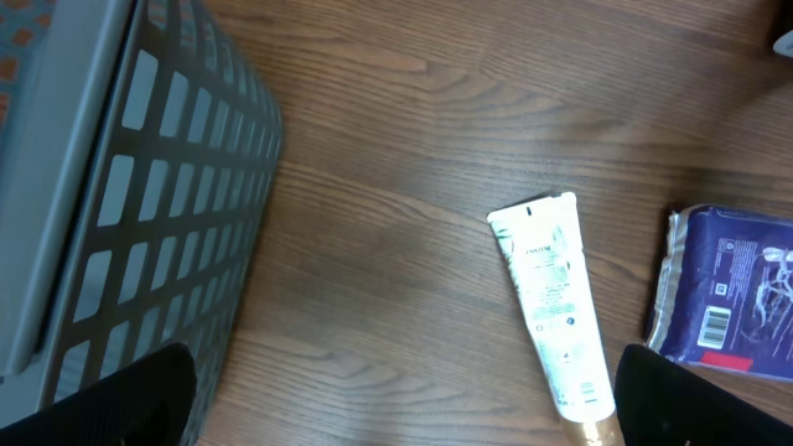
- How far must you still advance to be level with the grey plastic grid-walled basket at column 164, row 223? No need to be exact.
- 0.09 meters.
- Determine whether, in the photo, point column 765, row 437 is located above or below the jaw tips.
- Below.
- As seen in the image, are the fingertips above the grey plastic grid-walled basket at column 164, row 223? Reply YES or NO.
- NO.
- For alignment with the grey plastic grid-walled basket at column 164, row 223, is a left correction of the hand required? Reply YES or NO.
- YES.
